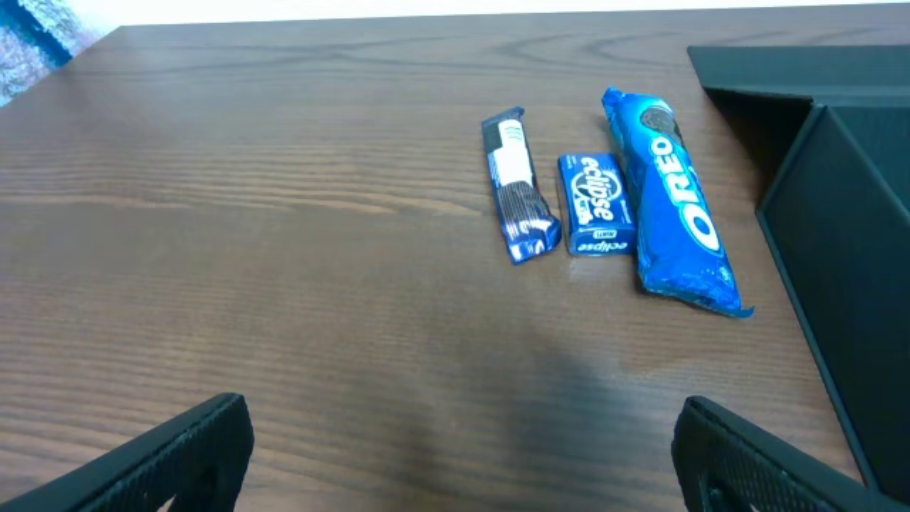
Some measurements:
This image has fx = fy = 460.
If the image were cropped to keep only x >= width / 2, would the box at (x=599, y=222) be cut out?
no
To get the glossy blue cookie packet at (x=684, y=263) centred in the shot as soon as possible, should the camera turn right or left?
right
